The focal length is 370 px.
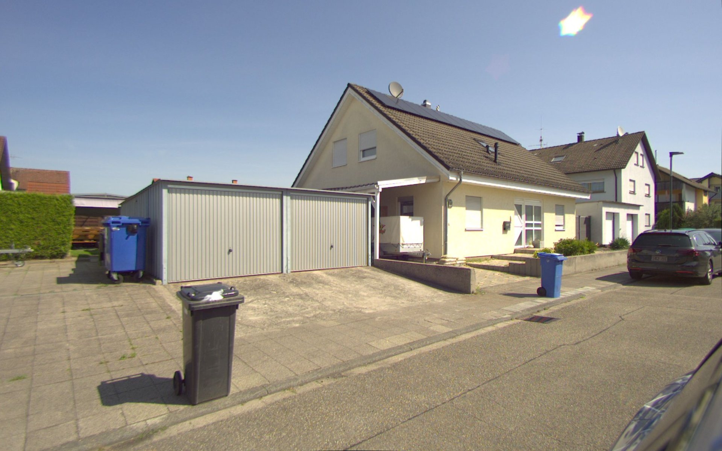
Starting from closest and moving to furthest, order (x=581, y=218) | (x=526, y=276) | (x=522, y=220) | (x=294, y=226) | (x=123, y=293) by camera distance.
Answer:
(x=123, y=293) < (x=294, y=226) < (x=526, y=276) < (x=522, y=220) < (x=581, y=218)

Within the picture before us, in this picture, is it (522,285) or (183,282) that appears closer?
(183,282)

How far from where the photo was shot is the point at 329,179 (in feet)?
61.1

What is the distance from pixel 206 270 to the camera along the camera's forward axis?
26.4 feet

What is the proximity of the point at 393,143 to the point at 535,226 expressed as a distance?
7998 millimetres

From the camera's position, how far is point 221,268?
27.0 feet

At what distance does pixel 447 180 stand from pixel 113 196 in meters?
13.9

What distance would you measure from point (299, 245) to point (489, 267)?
22.4 ft

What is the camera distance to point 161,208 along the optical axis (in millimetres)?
7528

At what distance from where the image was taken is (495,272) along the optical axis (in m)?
11.8

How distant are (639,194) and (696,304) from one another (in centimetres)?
3354

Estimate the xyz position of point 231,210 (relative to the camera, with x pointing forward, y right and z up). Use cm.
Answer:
(841, -280, 23)

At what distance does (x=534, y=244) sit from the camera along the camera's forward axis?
16.9 m

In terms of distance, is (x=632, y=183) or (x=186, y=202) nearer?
(x=186, y=202)

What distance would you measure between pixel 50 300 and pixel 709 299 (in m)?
12.2

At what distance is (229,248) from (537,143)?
43.3 m

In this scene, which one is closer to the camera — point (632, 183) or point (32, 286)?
point (32, 286)

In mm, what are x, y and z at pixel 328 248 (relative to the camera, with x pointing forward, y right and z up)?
(10056, -752, -720)

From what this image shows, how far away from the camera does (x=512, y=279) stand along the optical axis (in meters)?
10.5

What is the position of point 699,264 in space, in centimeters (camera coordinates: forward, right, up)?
(965, 887, -108)

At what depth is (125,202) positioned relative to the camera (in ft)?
36.8

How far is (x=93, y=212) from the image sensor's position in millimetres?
17923

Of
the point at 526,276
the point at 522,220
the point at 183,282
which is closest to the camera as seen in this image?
the point at 183,282
